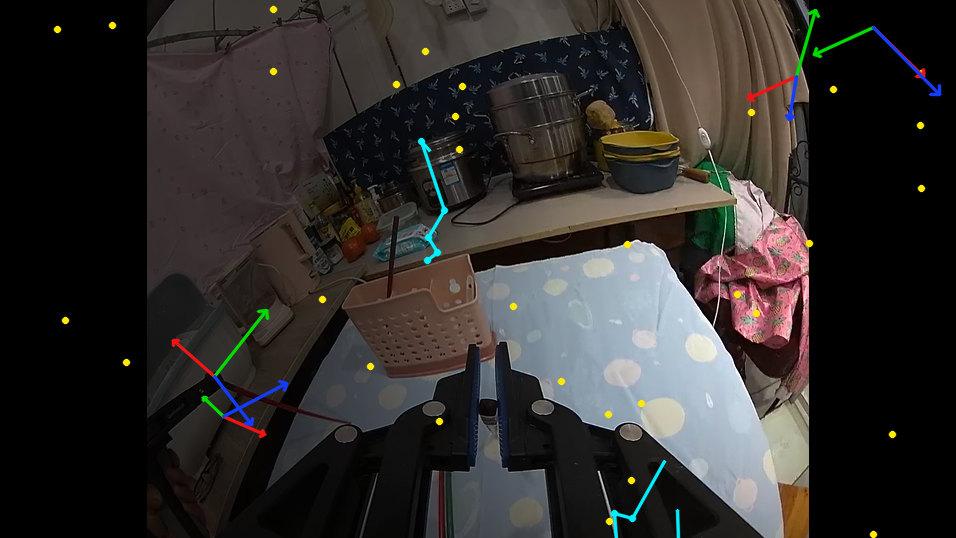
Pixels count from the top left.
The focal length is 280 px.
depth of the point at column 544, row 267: 0.55 m
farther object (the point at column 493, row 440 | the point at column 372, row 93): the point at column 372, row 93
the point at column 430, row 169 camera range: 0.89 m
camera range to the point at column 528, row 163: 0.78 m
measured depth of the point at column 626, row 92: 0.79 m
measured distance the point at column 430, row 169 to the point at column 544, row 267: 0.55 m
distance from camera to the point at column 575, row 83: 0.90 m
